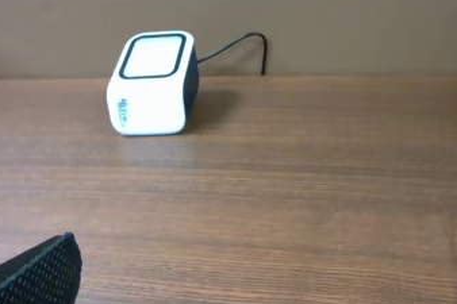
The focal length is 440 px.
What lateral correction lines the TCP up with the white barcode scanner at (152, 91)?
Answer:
6.1 inches left
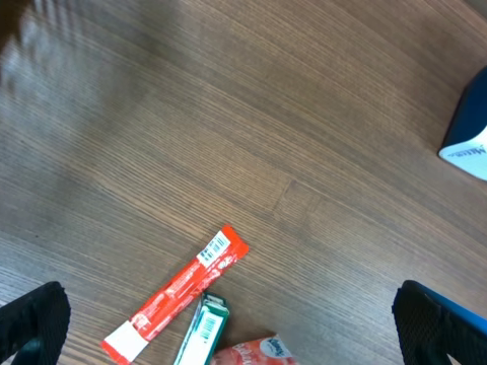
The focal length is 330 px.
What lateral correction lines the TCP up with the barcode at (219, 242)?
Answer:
0.5 inches left
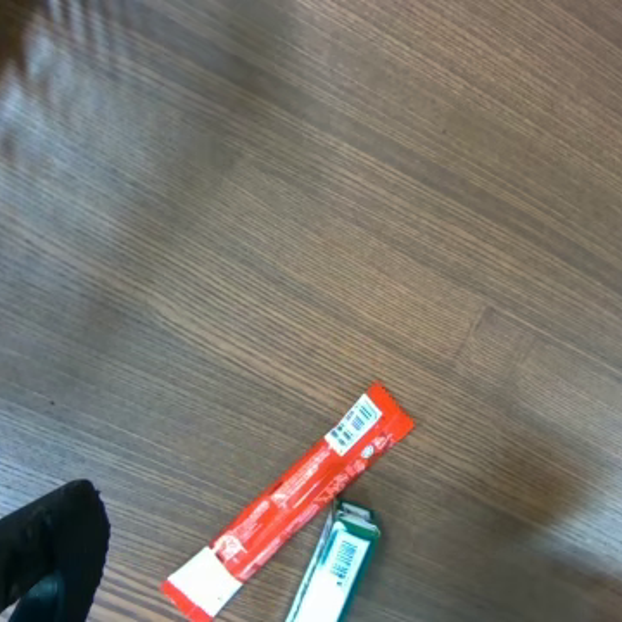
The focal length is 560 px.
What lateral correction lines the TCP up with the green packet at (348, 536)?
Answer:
0.7 inches left
